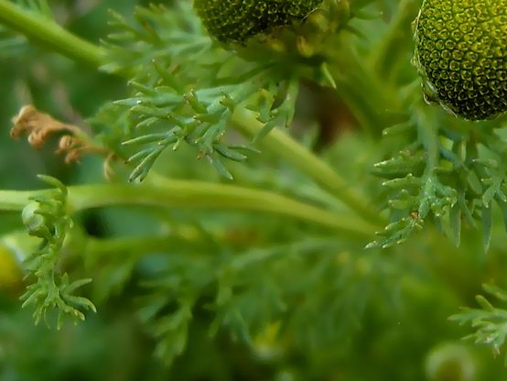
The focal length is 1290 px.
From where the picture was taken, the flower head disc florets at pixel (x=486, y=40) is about 6 centimetres away.
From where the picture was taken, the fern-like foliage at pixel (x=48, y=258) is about 7 centimetres away.
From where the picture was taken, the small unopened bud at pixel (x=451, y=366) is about 8 centimetres away.
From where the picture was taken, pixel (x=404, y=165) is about 7 centimetres away.
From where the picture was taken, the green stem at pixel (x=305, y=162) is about 8 centimetres away.
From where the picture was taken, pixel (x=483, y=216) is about 7 centimetres away.
